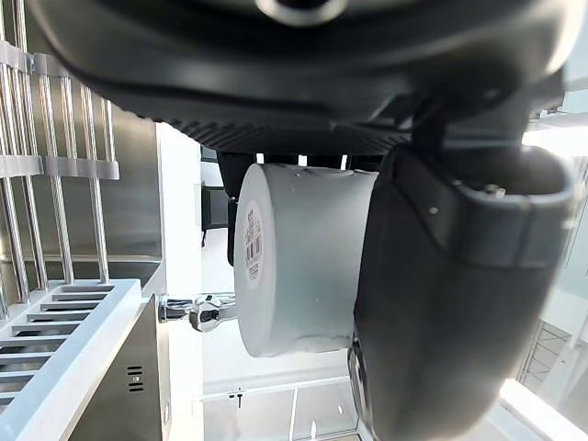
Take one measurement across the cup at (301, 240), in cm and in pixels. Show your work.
True size ≈ 5.4 cm
Endpoints: (291, 353), (308, 167)
Apparent size = √((308 - 291)² + (353 - 167)²) = 187 px
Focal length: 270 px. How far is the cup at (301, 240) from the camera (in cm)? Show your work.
Distance = focal length · true size / apparent size = 270 · 5.4 / 187 = 7.8 cm
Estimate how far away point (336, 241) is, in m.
0.07
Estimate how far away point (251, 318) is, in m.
0.09
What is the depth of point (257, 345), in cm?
8.0
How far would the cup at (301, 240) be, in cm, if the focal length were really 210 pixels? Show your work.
Distance = focal length · true size / apparent size = 210 · 5.4 / 187 = 6.1 cm
